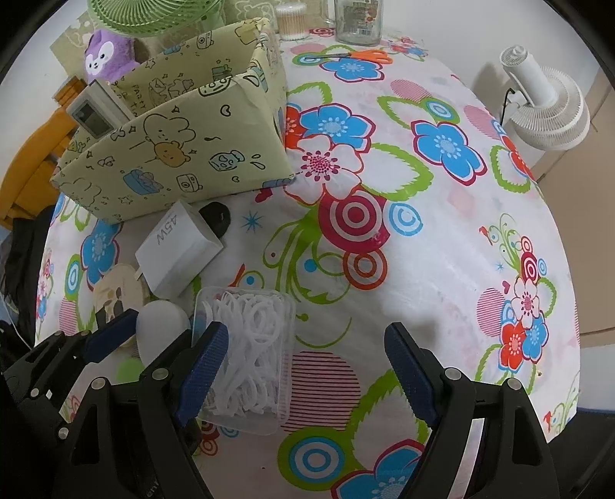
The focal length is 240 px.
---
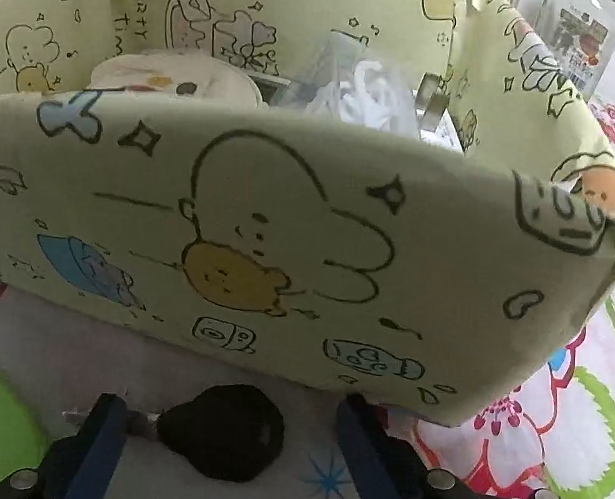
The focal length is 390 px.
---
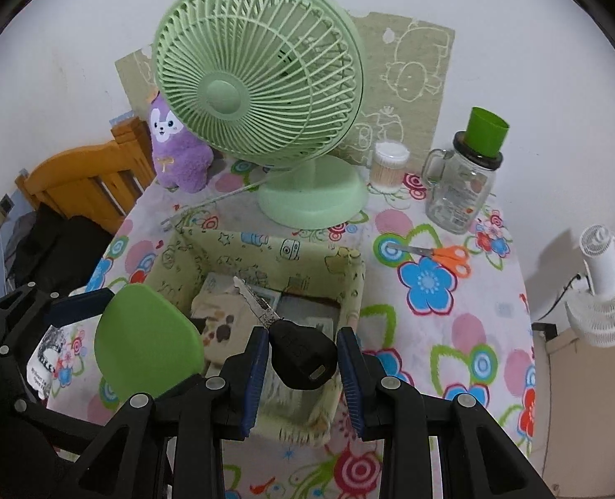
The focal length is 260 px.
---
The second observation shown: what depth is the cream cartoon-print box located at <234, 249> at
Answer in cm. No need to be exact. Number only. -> 6
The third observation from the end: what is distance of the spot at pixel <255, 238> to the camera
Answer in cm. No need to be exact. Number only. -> 17
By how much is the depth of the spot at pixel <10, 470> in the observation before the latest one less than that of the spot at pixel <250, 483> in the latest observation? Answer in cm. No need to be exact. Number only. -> 9
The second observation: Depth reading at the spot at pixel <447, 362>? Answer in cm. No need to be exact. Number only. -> 7
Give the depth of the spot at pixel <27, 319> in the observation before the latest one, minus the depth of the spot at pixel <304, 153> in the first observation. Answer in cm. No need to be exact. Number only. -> -6
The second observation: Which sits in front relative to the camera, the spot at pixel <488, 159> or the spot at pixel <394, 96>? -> spot at pixel <488, 159>
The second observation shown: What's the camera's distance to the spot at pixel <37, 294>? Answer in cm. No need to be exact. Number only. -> 12
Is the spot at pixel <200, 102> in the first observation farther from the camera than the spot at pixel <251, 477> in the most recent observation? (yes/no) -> no
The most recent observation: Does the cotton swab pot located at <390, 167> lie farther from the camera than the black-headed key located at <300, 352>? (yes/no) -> yes
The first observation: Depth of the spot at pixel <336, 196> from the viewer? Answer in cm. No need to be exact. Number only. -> 17
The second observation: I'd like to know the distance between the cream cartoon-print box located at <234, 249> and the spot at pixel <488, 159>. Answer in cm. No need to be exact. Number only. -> 8
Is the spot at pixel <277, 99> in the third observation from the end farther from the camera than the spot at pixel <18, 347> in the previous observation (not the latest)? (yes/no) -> yes
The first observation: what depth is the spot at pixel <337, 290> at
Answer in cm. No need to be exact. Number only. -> 15
